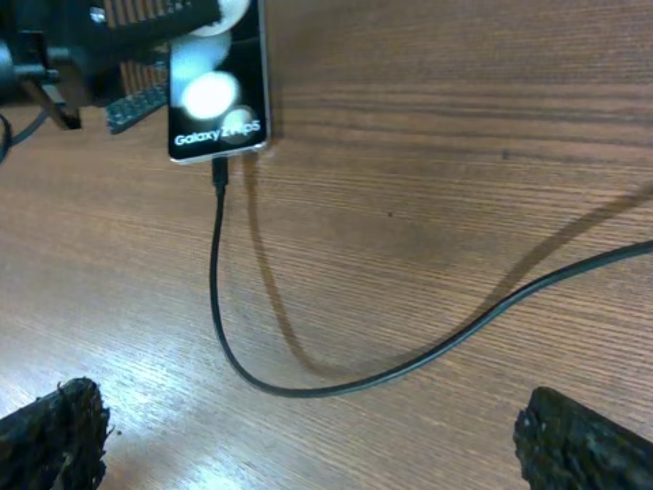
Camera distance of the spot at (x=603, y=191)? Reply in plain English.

About 19.3 centimeters.

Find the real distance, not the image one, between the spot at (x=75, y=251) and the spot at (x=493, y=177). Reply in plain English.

About 33.3 centimeters, straight-line.

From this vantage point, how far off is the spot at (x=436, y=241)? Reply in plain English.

It's 22.4 centimeters away.

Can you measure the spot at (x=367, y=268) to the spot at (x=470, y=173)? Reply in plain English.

Looks like 7.1 centimeters.

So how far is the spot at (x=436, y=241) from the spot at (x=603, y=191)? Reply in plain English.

Straight line: 7.5 centimeters.

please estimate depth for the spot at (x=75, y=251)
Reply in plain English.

36.8 centimeters.

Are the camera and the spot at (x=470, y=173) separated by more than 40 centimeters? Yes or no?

No.

